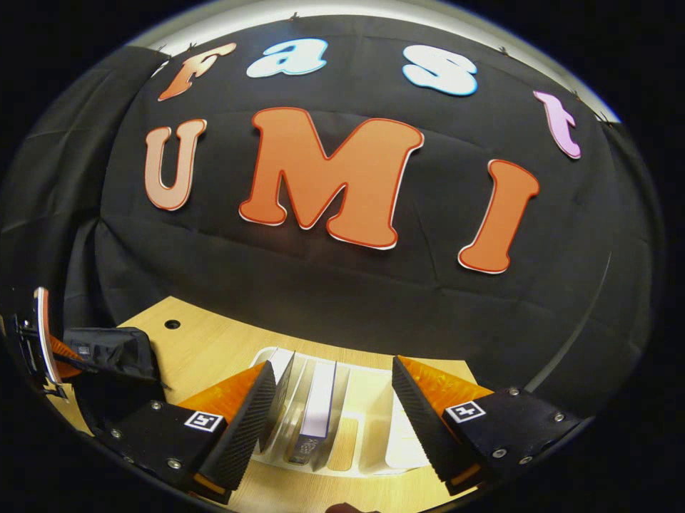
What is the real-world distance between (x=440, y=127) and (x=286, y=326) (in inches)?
28.29

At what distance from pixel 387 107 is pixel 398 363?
1.665 feet

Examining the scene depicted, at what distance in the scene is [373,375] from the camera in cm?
34.5

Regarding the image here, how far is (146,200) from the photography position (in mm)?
518

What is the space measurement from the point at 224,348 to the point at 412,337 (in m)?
0.54

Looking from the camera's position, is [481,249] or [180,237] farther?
[180,237]

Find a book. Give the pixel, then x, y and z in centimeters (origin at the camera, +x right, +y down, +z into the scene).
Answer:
[318,410], at (-2.2, 19.7, 20.2)

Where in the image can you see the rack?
(364, 442)

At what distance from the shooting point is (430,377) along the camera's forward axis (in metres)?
0.11

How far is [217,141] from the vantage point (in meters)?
0.43

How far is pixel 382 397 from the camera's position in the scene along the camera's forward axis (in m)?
0.34

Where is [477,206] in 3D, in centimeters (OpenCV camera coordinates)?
(30.0, -12.4, 43.0)

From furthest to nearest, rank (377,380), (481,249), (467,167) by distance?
1. (481,249)
2. (467,167)
3. (377,380)

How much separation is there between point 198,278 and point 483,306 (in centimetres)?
84.8

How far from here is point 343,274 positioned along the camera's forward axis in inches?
21.14

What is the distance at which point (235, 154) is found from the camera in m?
0.44

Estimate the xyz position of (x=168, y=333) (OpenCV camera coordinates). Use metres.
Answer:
(-0.522, 0.264, 0.506)

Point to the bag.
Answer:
[111, 349]

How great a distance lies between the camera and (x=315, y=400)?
8.67 inches

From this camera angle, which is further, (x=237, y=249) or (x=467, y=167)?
(x=237, y=249)
